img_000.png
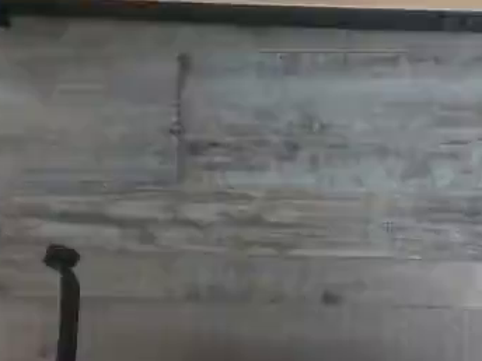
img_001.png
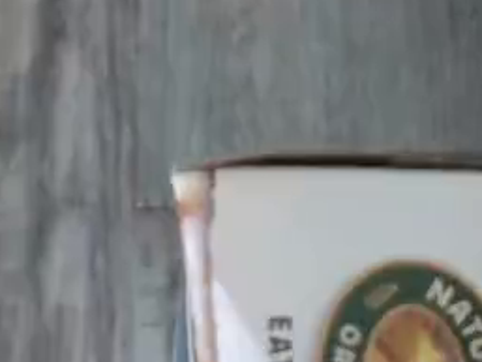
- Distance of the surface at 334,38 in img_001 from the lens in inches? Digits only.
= 19.1
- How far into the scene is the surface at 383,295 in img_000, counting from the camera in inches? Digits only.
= 32.8
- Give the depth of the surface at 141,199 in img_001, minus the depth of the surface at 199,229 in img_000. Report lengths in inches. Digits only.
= -14.5
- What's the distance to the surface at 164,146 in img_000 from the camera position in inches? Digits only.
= 33.1
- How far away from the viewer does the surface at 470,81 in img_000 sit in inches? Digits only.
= 33.6
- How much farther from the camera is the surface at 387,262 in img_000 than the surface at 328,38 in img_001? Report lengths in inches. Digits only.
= 13.9
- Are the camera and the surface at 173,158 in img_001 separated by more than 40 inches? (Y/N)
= N
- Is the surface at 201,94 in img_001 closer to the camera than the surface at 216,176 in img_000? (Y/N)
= Y
